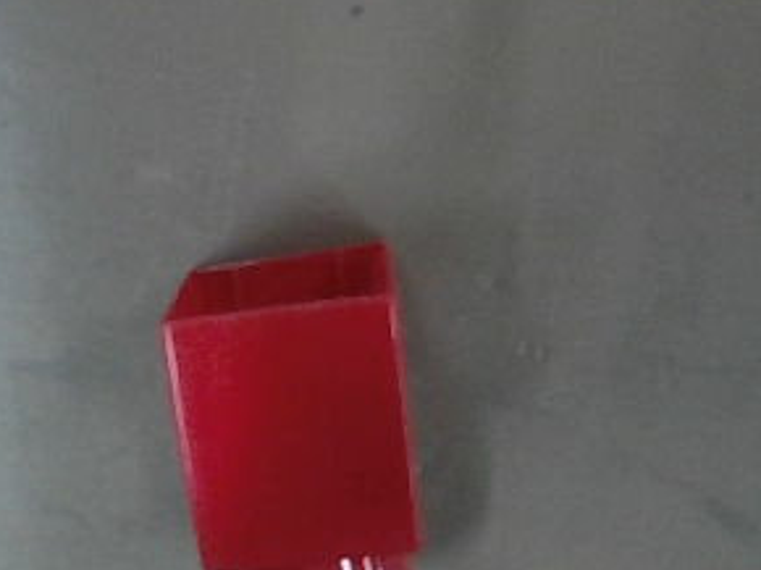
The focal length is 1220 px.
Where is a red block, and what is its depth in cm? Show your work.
Pixel: (282, 350)
Edge pixels: (188, 476), (411, 445)
Span in the image = √((411 − 188)² + (476 − 445)²) = 225 px
Real span ≈ 3.0 cm
Depth = focal length × real span / span in the image = 1220 × 3.0 / 225 = 16.3 cm
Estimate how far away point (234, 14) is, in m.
0.175
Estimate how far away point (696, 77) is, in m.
0.172
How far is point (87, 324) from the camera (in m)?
0.192
